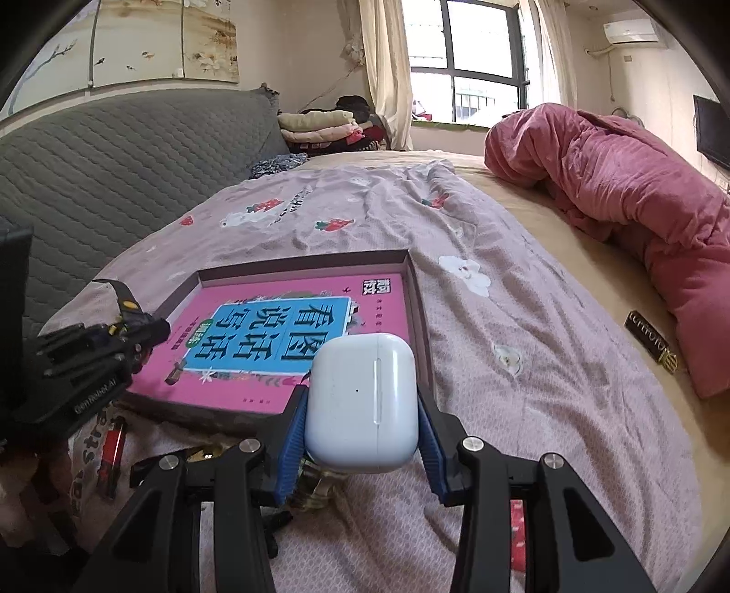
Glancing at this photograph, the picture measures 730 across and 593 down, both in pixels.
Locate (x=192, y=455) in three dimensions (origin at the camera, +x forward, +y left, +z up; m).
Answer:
(0.158, 0.123, -0.099)

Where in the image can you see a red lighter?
[112, 449]

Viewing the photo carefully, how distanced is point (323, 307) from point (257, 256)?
8.44 inches

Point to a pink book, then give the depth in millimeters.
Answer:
(292, 329), 267 millimeters

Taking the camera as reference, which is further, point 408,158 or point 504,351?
point 408,158

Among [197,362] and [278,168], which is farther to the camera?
[278,168]

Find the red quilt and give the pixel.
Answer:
(616, 183)

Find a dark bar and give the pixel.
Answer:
(650, 335)

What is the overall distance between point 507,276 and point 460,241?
12.7cm

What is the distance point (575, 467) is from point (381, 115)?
2679 millimetres

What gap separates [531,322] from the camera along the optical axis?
24.8 centimetres

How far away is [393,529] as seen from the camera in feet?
0.424

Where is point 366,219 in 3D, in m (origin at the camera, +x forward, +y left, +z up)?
(0.499, -0.006, 0.185)

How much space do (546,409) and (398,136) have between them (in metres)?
2.553

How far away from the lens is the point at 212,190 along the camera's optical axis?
95.8 cm

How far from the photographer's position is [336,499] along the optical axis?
0.480ft

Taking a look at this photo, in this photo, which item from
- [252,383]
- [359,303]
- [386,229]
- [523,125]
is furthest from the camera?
[523,125]

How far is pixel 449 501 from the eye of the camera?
6.4 cm

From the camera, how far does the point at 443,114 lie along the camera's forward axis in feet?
8.490

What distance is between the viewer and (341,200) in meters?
0.598

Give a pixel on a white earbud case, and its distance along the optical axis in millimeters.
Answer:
[363,404], 96 millimeters

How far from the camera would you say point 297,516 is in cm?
13.7
